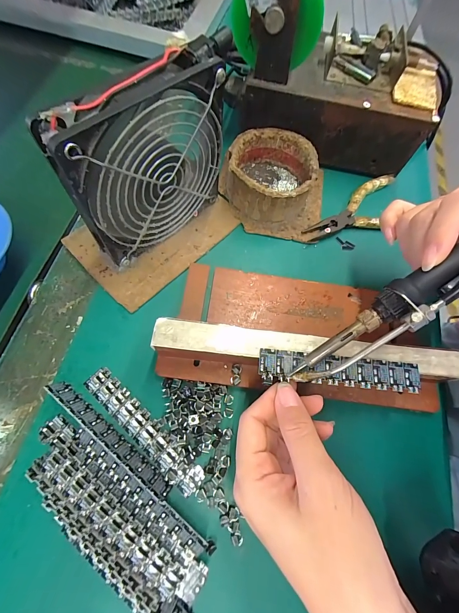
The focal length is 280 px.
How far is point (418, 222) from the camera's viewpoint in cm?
17.8

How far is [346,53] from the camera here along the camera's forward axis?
0.26 metres

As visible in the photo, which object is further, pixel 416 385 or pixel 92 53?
pixel 92 53

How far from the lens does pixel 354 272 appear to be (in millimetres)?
262

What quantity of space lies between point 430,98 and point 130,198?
0.29 metres

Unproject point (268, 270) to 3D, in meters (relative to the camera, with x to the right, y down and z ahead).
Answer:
(0.036, -0.033, 0.257)

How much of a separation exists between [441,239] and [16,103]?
51.8 centimetres

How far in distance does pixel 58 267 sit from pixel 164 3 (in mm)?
400

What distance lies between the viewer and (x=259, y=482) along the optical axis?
0.474 ft

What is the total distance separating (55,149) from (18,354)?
0.523ft

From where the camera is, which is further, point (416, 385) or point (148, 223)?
point (148, 223)

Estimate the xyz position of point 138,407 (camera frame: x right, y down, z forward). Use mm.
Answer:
(-67, 74, 204)

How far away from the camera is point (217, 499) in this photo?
18.2cm

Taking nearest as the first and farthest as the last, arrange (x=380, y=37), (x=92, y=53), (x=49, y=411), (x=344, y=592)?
(x=344, y=592)
(x=49, y=411)
(x=380, y=37)
(x=92, y=53)

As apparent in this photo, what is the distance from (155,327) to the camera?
18.8 centimetres

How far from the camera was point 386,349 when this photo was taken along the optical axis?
0.646 ft

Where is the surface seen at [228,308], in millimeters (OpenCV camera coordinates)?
(-1, 1, 233)

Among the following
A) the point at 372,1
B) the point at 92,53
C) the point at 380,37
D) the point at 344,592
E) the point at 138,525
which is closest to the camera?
the point at 344,592

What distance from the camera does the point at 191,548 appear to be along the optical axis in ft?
0.55

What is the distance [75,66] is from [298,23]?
308 millimetres

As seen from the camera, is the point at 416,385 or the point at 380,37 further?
the point at 380,37

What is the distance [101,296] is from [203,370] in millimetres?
108

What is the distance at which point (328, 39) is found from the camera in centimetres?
25.2
